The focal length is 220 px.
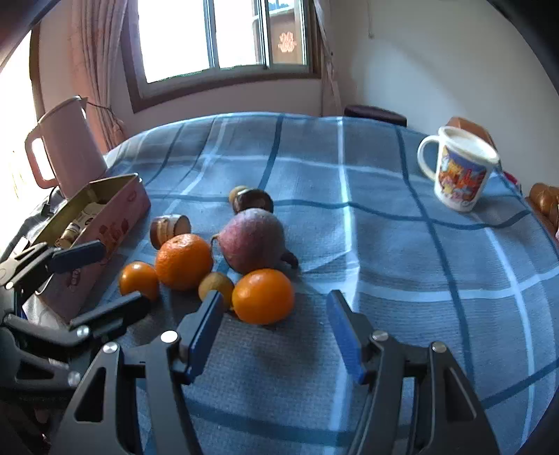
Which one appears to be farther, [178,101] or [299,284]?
[178,101]

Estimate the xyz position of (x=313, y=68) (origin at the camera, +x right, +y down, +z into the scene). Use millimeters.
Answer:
(431, -1788, 1686)

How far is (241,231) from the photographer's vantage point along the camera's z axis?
0.144m

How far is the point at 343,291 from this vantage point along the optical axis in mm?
146

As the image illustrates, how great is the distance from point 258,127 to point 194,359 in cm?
36.2

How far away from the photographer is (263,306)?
119mm

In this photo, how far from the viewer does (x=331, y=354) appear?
116 millimetres

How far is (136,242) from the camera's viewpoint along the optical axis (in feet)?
0.680

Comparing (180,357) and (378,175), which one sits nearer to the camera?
(180,357)

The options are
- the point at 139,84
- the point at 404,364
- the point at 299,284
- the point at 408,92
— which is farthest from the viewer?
the point at 408,92

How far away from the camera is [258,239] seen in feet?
0.478

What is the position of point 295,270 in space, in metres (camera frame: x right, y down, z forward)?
(0.018, 0.024, 0.170)

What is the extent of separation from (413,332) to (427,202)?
19.4 centimetres

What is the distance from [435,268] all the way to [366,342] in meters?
0.147

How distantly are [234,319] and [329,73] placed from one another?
2.493 m

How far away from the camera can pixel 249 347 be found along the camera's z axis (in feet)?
0.417

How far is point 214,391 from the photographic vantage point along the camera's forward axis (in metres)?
0.105
